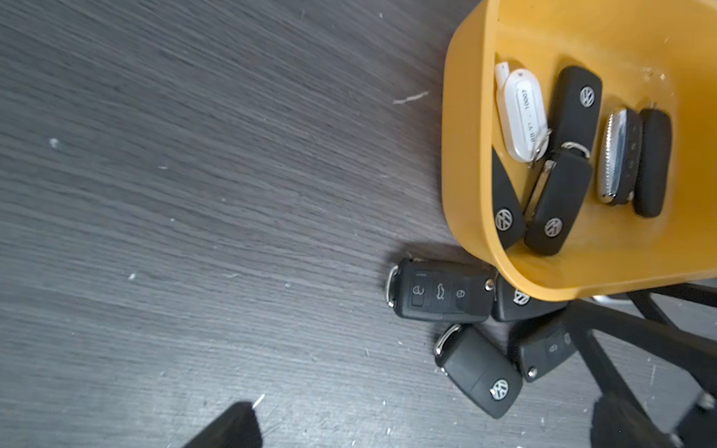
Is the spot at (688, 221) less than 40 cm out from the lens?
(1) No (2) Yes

(2)

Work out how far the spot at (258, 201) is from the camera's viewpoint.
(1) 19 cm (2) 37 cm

(1)

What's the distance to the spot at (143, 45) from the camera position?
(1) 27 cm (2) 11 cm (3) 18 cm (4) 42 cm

(3)

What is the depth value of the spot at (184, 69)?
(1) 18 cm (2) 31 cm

(1)

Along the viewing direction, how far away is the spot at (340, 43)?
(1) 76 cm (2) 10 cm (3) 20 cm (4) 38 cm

(3)

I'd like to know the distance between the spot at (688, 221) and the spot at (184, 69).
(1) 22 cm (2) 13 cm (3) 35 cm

(3)

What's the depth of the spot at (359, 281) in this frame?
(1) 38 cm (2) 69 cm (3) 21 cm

(3)

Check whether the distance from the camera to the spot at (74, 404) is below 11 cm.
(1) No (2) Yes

(1)

